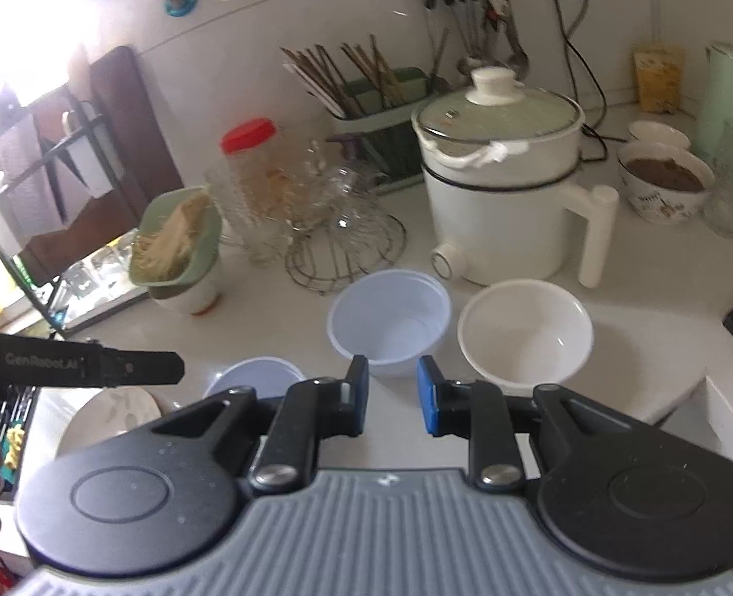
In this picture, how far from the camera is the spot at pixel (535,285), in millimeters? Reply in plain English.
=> The range from the camera to the spot at pixel (535,285) is 337 millimeters.
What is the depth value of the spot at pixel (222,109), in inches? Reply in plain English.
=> The spot at pixel (222,109) lies at roughly 21.4 inches from the camera.
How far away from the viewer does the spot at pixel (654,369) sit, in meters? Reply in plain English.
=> The estimated depth of the spot at pixel (654,369) from the camera is 0.282 meters.
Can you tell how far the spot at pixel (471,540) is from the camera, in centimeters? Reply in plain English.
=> The estimated depth of the spot at pixel (471,540) from the camera is 4.2 centimeters.
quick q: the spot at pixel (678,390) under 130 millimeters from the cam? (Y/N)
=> N
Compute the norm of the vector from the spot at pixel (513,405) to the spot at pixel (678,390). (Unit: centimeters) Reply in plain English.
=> A string stretched from the spot at pixel (513,405) to the spot at pixel (678,390) would measure 31.3 centimeters.
